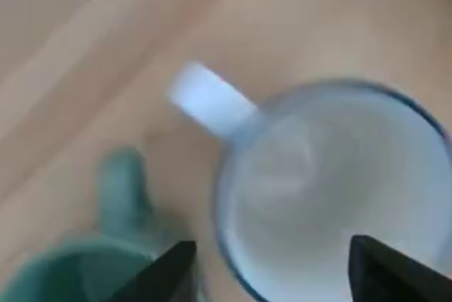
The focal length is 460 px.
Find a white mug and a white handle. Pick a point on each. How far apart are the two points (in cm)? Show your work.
White mug: at (343, 167), depth ≈ 16.9 cm
White handle: at (206, 97), depth ≈ 26.1 cm
Gap in the image plane ≈ 6.9 cm
Depth gap = 26.1 - 16.9 = 9.2 cm
Distance = √(gap in the image plane² + depth gap²) = √(6.9² + 9.2²) = 11.5 cm
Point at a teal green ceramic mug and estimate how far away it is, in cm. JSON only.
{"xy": [77, 274], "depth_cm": 25.5}
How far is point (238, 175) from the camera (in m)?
0.159
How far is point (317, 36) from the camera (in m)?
0.256
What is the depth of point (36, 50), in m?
0.258
